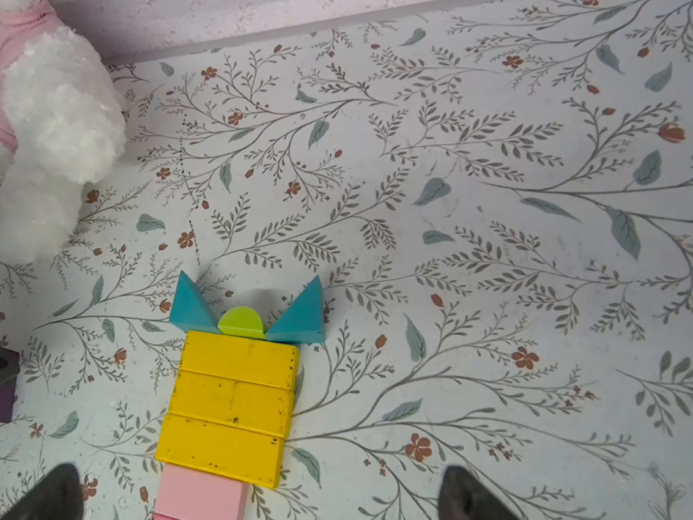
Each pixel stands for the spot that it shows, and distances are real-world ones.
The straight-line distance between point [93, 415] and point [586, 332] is 36.5 centimeters.
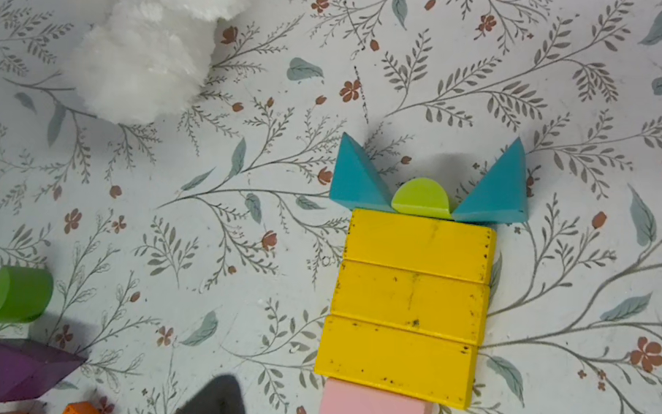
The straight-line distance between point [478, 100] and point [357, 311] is 14.4 centimeters.
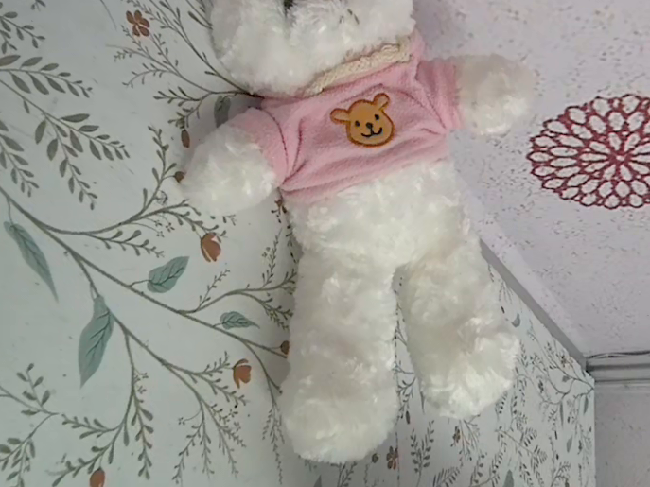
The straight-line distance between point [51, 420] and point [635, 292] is 68.1 centimeters.
